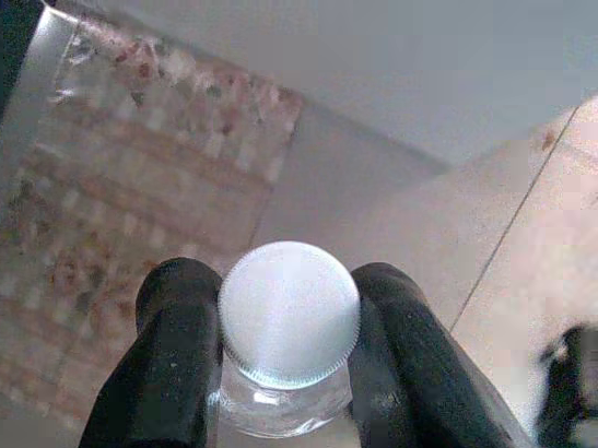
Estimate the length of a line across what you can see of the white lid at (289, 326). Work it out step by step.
Actual span ≈ 2.9 cm
Endpoints: (289, 242), (289, 388)
Span in pixels = 388 - 242 = 146 px
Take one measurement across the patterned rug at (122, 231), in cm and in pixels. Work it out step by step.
Actual span ≈ 63.6 cm
Endpoints: (48, 413), (195, 56)
Span in pixels = √((195 - 48)² + (413 - 56)²) = 386 px
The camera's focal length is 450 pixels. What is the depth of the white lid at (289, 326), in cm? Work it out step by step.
Depth = focal length · actual span / span in pixels = 450 · 2.9 / 146 = 8.9 cm
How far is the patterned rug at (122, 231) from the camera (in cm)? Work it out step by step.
Depth = focal length · actual span / span in pixels = 450 · 63.6 / 386 = 74.1 cm
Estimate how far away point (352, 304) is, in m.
0.086
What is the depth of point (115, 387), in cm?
6.3
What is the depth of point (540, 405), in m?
0.672
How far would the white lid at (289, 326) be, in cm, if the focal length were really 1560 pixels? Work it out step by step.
Depth = focal length · actual span / span in pixels = 1560 · 2.9 / 146 = 31.0 cm
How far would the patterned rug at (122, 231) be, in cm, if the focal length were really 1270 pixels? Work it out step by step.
Depth = focal length · actual span / span in pixels = 1270 · 63.6 / 386 = 209.3 cm
